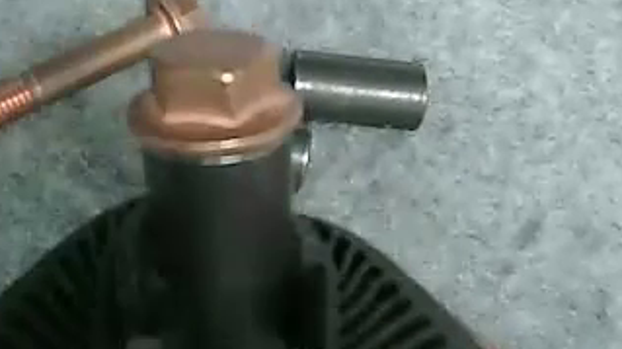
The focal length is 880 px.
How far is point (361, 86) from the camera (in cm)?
21.7
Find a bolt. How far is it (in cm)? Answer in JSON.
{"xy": [203, 88], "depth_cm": 10.6}
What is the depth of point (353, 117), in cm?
21.8
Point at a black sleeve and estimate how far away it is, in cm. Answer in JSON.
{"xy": [215, 205], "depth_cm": 10.6}
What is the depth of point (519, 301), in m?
0.20
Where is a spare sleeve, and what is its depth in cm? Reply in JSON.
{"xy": [359, 88], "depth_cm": 21.6}
